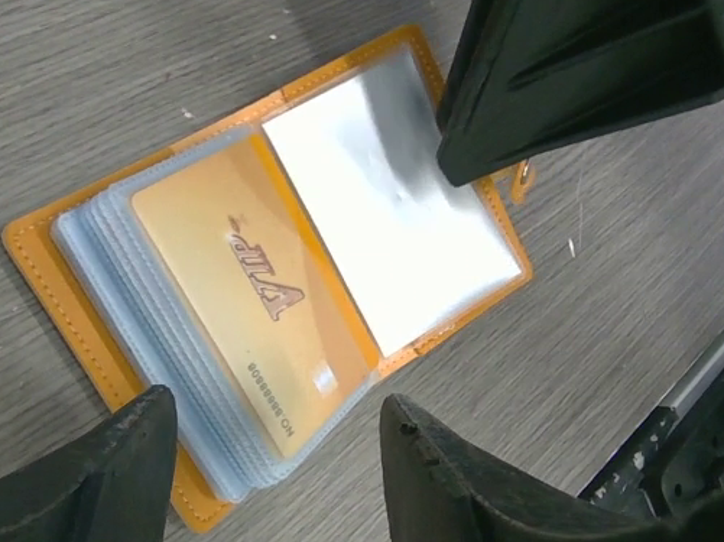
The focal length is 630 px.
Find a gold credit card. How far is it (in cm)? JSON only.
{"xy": [220, 213], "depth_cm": 17.7}
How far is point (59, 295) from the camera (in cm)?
17.2
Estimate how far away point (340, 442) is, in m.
0.218
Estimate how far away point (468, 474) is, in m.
0.091
